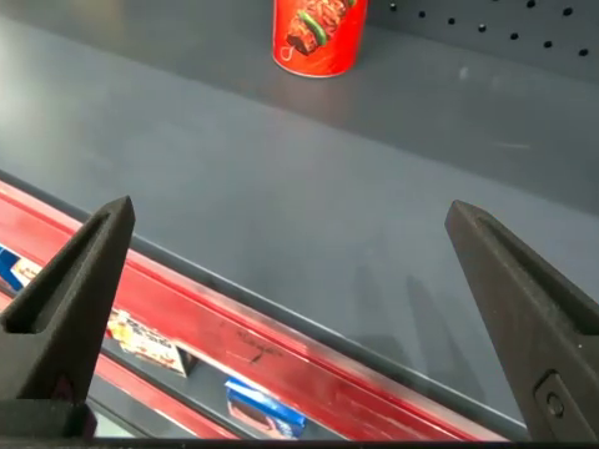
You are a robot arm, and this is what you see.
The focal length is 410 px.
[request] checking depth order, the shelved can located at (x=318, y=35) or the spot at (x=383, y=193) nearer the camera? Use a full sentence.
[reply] Looking at the shelved can located at (x=318, y=35) and the spot at (x=383, y=193), what sits nearer the lens is the spot at (x=383, y=193).
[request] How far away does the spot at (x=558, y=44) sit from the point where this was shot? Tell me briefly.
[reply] The spot at (x=558, y=44) is at a depth of 34.1 cm.
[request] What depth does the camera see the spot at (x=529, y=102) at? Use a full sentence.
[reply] In this image, the depth of the spot at (x=529, y=102) is roughly 30.7 cm.
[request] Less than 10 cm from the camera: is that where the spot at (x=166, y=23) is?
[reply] no
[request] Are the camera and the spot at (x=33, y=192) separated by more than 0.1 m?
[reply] yes
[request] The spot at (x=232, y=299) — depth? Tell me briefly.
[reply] The spot at (x=232, y=299) is at a depth of 20.7 cm.
